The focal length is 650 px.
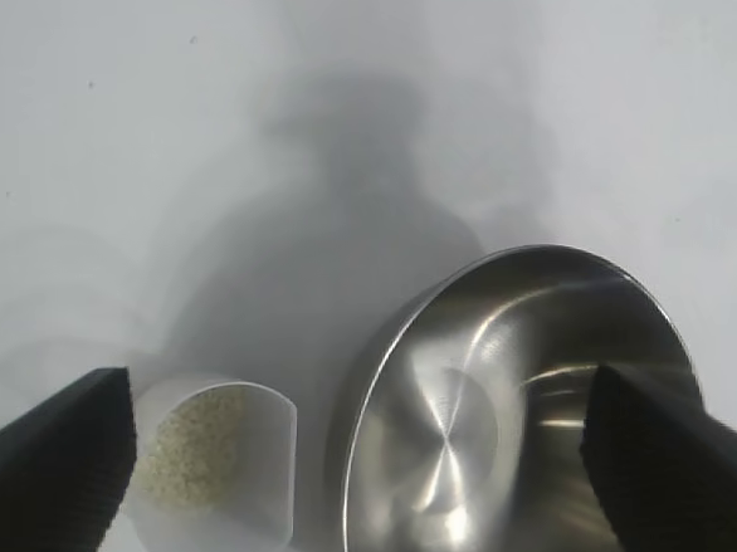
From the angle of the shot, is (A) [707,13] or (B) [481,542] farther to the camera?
(A) [707,13]

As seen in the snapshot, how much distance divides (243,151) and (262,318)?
0.09 m

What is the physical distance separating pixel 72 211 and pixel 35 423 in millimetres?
225

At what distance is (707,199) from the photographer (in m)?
0.48

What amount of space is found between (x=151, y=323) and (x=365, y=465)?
0.14 m

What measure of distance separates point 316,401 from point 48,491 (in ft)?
0.85

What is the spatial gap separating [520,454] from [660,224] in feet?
0.64

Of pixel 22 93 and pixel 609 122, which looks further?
pixel 609 122

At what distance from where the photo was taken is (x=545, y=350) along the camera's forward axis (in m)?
0.38

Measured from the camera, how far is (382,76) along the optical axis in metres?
0.36

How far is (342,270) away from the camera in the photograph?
35.2 cm

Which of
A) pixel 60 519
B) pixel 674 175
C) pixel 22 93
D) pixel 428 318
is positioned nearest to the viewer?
pixel 60 519

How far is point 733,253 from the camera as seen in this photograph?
19.41 inches

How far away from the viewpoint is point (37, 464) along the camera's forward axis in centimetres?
9.1

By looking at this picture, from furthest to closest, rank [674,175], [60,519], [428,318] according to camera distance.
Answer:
[674,175]
[428,318]
[60,519]

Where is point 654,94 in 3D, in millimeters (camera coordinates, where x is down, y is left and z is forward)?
(-126, -198, 451)

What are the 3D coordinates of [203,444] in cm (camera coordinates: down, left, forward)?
(8.0, 7.8, 31.1)

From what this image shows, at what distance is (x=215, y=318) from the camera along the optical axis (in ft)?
1.07

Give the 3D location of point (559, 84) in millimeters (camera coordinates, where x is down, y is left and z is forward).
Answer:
(-122, -122, 414)

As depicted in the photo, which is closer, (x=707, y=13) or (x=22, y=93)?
(x=22, y=93)

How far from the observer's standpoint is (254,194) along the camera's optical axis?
332mm

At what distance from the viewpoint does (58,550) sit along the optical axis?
0.10 m

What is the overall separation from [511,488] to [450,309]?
0.364 ft
